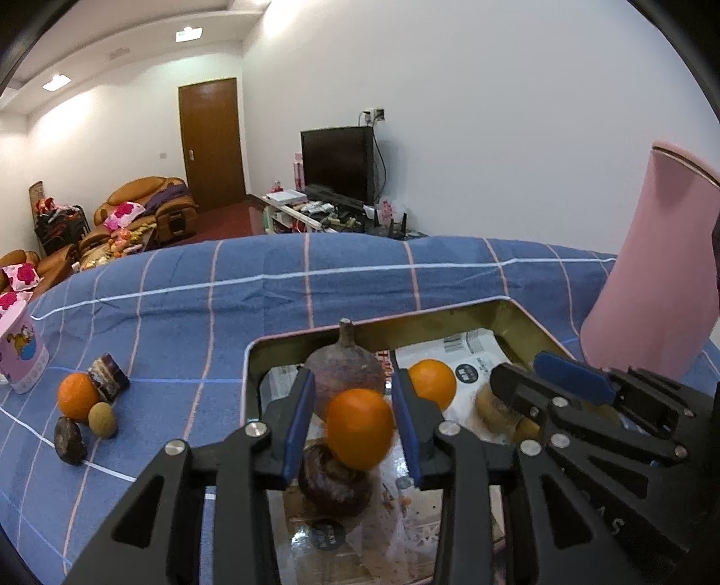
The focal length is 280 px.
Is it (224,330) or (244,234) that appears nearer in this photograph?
(224,330)

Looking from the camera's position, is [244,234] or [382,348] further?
[244,234]

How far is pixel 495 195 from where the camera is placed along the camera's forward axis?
36.99 inches

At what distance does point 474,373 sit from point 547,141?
3.218ft

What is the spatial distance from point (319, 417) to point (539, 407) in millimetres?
130

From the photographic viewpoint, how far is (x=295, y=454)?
2.92 inches

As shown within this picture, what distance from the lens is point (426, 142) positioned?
110.8 cm

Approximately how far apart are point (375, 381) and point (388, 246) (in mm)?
133

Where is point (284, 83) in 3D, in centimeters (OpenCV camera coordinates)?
(-65.2, -215.8, 194.9)

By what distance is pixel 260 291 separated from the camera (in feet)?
0.736

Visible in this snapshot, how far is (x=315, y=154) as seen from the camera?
165.7 centimetres

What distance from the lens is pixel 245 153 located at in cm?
349.8

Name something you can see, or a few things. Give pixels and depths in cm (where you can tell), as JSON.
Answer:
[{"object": "metal tray", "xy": [517, 310], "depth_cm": 18.8}, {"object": "pink cup", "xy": [17, 355]}, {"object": "stem", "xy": [346, 333], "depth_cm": 15.3}, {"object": "dark round fruit", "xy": [335, 479], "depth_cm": 11.1}, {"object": "orange", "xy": [358, 427], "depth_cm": 10.1}, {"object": "tall pink jug", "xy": [662, 288]}]

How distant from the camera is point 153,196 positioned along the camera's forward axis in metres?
2.544

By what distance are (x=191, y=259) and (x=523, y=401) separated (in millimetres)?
283

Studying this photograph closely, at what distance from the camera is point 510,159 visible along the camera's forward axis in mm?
813

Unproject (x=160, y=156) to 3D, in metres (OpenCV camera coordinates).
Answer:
(-2.680, -2.126, 2.741)
